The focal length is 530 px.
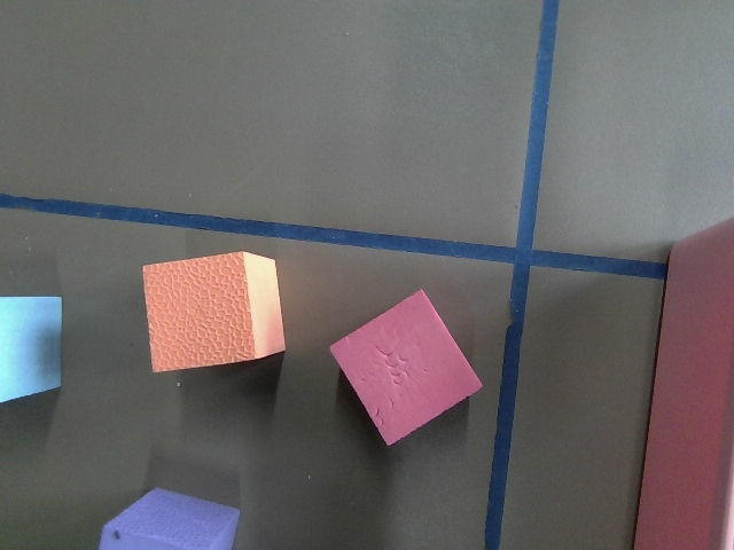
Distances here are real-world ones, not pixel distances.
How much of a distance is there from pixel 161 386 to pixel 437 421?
7.24 inches

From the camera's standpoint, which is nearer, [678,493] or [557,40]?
[678,493]

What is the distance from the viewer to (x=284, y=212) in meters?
0.351

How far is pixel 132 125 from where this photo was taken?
365 millimetres

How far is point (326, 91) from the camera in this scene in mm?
352

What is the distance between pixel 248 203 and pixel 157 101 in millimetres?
97

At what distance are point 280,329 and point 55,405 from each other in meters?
0.167

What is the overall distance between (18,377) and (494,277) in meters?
0.301

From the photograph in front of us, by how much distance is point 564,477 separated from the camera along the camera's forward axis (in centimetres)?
32.6

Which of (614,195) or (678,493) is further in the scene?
(614,195)

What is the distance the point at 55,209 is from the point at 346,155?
0.207 meters

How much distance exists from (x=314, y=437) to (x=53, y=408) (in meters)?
0.182

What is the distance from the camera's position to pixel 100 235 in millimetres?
363

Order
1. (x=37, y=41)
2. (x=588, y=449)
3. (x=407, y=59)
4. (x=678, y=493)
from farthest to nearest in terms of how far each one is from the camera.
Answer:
(x=37, y=41)
(x=407, y=59)
(x=588, y=449)
(x=678, y=493)

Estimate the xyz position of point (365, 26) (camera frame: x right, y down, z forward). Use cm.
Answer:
(-0.2, -16.4, 35.2)

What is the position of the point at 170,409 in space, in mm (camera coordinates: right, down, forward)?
(-132, 91, 353)

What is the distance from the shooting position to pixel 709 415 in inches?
9.95

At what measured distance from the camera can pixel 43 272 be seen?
0.367 meters

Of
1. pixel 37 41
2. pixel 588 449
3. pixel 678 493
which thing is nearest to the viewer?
pixel 678 493

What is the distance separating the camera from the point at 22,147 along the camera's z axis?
14.64 inches

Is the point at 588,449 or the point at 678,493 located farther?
the point at 588,449

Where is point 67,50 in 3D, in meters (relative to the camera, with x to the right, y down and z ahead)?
(-0.212, -0.157, 0.372)

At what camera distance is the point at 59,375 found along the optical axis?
0.359 m
